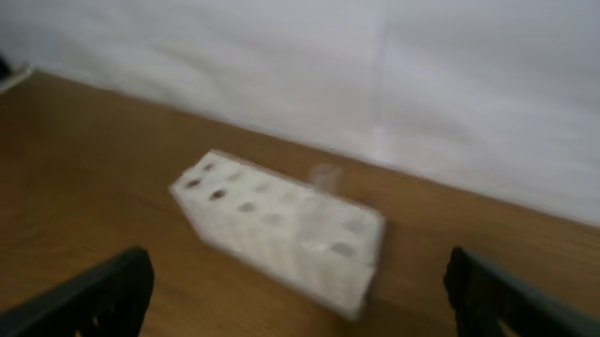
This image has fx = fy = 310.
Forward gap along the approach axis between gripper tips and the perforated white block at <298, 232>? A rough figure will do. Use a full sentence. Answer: Measured along the approach axis, the fingertips are short of the perforated white block at <298, 232> by 11 centimeters.
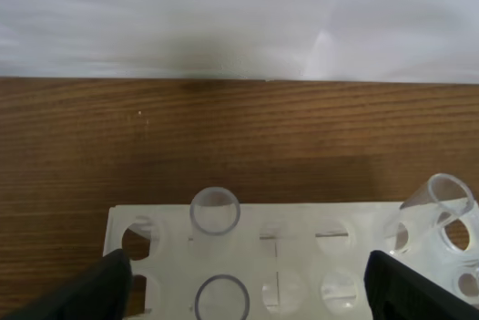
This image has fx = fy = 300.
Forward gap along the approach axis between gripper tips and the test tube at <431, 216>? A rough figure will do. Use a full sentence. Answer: Measured along the approach axis, the fingertips are short of the test tube at <431, 216> by 5 centimeters.
